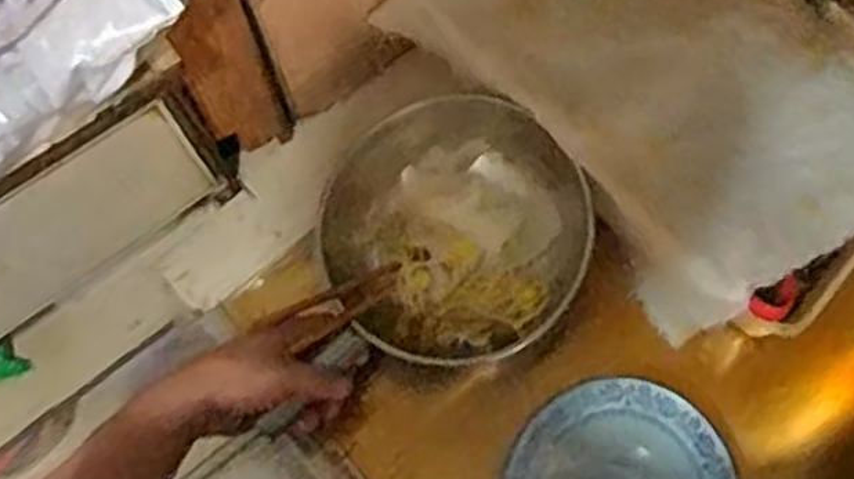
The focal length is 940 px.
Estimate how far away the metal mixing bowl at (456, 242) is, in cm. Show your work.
Edges: (316, 231), (595, 231)
Real size ≈ 23.1 cm
Apparent size = 595 − 316 = 279 px
Distance from the camera = focal length × real size ÷ apparent size = 940 × 23.1 ÷ 279 = 77.8 cm
